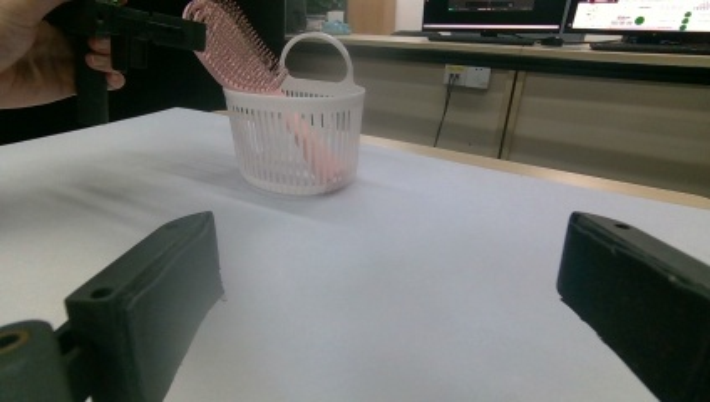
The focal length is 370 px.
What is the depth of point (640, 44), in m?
1.343
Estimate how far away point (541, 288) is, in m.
0.235
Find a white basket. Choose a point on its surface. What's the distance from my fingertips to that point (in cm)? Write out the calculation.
Where the fingertips would meet: pixel (383, 221), depth ≈ 11.2 cm
White basket: pixel (297, 126), depth ≈ 31.3 cm
Forward = object depth − fingertip depth = 31.3 − 11.2 = 20.1 cm
Right of the fingertips ≈ -5.8 cm
Down from the fingertips ≈ -7.0 cm
Distance = √(forward² + right² + down²) = √(20.1² + (-5.8)² + (-7.0)²) = 22.1 cm
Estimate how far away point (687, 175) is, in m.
1.222
